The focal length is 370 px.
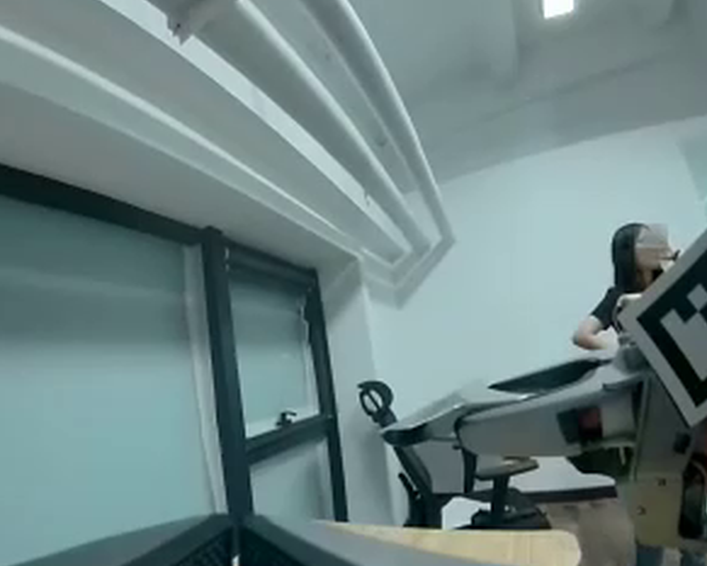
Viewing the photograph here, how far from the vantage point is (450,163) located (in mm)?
2900

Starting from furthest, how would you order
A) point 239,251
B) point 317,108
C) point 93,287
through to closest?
point 239,251 > point 317,108 > point 93,287

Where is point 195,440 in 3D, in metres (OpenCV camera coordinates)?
(-0.518, 0.544, 1.092)

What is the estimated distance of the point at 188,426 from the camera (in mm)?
1078

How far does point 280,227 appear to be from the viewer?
1450 mm

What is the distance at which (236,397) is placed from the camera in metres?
1.23

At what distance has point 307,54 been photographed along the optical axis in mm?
2041

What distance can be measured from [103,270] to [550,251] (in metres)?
2.66

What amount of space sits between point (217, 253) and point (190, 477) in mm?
828

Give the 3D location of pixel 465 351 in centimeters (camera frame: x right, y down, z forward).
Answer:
(81.1, 47.0, 269.2)

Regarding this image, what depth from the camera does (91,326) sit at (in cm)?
83.0

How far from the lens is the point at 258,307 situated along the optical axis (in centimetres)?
166.2

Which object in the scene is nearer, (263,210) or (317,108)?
(317,108)

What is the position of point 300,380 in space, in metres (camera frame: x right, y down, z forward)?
(-0.265, 0.508, 1.870)

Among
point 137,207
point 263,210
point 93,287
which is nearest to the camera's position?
point 93,287

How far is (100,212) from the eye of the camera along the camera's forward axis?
90.6 centimetres

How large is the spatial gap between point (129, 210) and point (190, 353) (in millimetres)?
542

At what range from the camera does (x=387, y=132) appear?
1368 mm

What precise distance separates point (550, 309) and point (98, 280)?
2.64 metres

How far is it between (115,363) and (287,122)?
1.04m

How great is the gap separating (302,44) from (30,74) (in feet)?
5.90

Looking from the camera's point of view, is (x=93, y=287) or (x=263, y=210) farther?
(x=263, y=210)

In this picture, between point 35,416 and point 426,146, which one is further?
point 426,146
